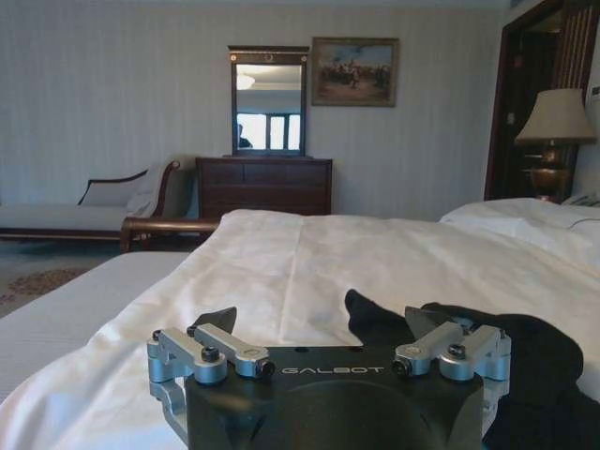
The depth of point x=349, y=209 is 146 in.
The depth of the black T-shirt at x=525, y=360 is 16 in.
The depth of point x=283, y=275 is 30 in.
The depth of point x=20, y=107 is 138 in.
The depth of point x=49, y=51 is 135 in.
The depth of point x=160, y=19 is 132 in.
